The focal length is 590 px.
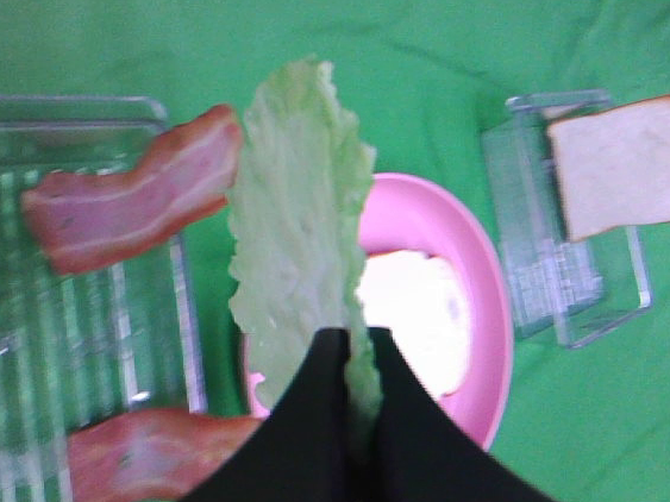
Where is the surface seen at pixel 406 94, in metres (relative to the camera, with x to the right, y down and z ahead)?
(0.054, -0.118, 0.436)

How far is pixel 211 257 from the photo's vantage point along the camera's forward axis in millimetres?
332

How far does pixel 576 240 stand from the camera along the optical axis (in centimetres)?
52.6

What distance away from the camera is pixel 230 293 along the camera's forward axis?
1.104 ft

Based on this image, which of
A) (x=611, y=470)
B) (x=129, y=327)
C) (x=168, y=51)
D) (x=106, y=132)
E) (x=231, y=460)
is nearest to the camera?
(x=231, y=460)

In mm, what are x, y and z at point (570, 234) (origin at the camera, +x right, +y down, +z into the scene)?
(212, -15, 527)

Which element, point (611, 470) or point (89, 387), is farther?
point (611, 470)

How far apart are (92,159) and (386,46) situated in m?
0.232

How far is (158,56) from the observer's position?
32.6 centimetres

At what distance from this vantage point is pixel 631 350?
0.583 m

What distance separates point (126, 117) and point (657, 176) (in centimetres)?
41.7

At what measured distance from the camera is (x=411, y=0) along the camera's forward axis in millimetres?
448

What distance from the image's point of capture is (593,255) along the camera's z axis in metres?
0.558

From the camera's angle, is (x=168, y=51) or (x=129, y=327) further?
(x=168, y=51)

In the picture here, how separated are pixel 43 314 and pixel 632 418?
0.525 meters

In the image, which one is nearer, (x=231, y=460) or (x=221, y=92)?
(x=231, y=460)

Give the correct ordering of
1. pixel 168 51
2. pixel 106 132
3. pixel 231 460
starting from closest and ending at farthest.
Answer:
pixel 231 460
pixel 106 132
pixel 168 51

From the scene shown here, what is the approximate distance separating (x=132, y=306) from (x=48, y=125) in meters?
0.099

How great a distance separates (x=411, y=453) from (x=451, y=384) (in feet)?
1.098

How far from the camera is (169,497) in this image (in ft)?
0.956

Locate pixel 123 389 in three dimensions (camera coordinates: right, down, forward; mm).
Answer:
(-104, 68, 298)

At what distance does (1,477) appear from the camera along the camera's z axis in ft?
0.868

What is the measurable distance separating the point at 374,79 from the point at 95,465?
29.5 cm
